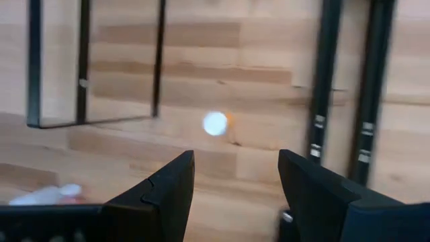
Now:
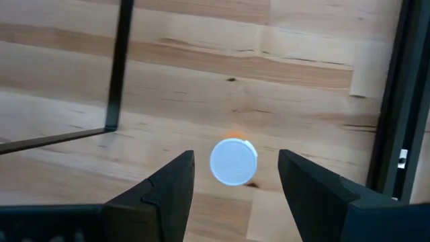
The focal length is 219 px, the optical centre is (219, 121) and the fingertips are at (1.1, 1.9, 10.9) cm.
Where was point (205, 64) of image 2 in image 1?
[204, 74]
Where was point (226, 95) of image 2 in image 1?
[218, 91]
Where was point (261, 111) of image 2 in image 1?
[239, 99]
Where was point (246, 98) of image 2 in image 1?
[230, 92]
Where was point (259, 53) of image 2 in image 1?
[235, 65]
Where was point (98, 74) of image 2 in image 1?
[146, 85]
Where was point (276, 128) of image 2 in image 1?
[248, 109]
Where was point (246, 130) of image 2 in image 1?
[231, 111]
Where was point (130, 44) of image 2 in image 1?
[162, 67]
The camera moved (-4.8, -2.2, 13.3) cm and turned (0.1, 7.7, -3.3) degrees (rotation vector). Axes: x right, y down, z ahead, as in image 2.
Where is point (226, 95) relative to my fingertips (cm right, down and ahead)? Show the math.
Same point in image 1: (218, 91)
Lens distortion: small
With the camera's turn undone = (218, 91) rotated by (-0.1, -7.7, 3.3) degrees = (190, 90)
Parallax in x = 190 - 226 = -36 px
Pixels from centre = 190 - 219 = -29 px
Depth = (focal length * move right - pixels from centre * move ahead) / parallax = (219 * (-4.8) - (-29) * 13.3) / (-36) = (-1051.2 - (-385.7)) / (-36) = -665.5 / (-36) = 18.5 cm
Right of the camera = (x - centre x) * depth / focal length = (226 - 219) * 18.5 / 219 = 0.6 cm
Down from the camera = (y - centre y) * depth / focal length = (95 - 121) * 18.5 / 219 = -2.2 cm
From the fingertips = (right, down, depth) - fingertips = (0.6, -2.2, 18.5) - (1.1, 1.9, 10.9) = (-0.5, -4.1, 7.6) cm
Would closing now pinch that exact spot? no
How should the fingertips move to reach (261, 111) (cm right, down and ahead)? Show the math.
Same point in image 1: (239, 99)
Lens distortion: small
With the camera's turn undone = (239, 99) rotated by (-0.1, -7.7, 3.3) degrees = (211, 100)
Parallax in x = 211 - 261 = -50 px
Pixels from centre = 211 - 219 = -8 px
Depth = (focal length * move right - pixels from centre * move ahead) / parallax = (219 * (-4.8) - (-8) * 13.3) / (-50) = (-1051.2 - (-106.4)) / (-50) = -944.8 / (-50) = 18.9 cm
Right of the camera = (x - centre x) * depth / focal length = (261 - 219) * 18.9 / 219 = 3.6 cm
Down from the camera = (y - centre y) * depth / focal length = (111 - 121) * 18.9 / 219 = -0.9 cm
From the fingertips = (right, down, depth) - fingertips = (3.6, -0.9, 18.9) - (1.1, 1.9, 10.9) = (2.5, -2.8, 8.0) cm
Would closing now pinch that exact spot? no
